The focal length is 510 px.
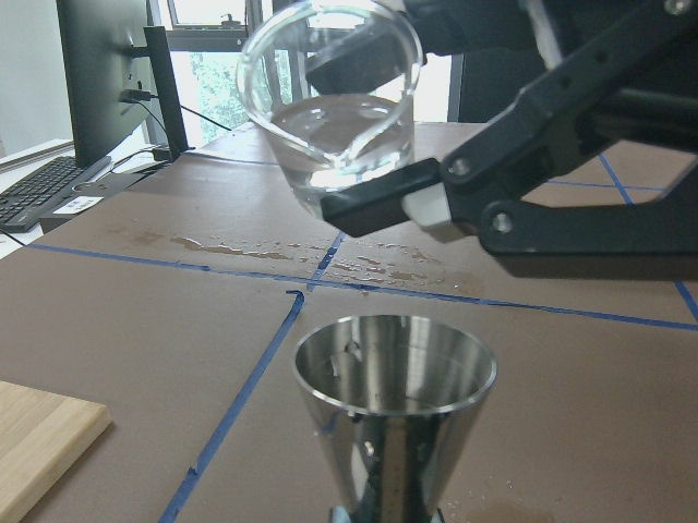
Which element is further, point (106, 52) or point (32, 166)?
point (32, 166)

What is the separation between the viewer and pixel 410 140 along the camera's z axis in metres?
0.15

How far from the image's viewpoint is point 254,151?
1041mm

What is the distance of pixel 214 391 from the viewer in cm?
42.4

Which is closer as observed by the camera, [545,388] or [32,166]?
[545,388]

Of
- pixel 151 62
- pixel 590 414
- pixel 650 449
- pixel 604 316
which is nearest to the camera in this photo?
pixel 650 449

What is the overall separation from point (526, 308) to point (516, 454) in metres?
0.20

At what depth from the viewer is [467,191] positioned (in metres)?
0.14

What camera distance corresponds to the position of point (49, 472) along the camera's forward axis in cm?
33.7

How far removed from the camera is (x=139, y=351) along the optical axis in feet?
1.55

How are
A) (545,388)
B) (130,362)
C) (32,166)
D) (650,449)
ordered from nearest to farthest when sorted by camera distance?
1. (650,449)
2. (545,388)
3. (130,362)
4. (32,166)

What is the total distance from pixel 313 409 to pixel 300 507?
0.20 meters

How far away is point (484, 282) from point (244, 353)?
0.907 feet

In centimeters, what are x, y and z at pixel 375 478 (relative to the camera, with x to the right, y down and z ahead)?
(0.9, 7.0, 16.6)

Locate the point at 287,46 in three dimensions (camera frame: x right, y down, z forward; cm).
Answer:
(-1.8, -6.5, 15.0)

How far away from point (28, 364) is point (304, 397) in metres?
0.40

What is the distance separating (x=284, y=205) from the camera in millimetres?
784

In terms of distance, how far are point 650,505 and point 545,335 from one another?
0.18 metres

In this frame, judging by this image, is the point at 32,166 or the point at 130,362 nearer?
the point at 130,362

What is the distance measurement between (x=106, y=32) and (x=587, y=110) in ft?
3.21

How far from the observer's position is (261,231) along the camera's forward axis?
70.1 centimetres

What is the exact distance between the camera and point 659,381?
0.42 metres

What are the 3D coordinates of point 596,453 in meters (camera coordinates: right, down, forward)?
(0.176, 0.135, 0.361)
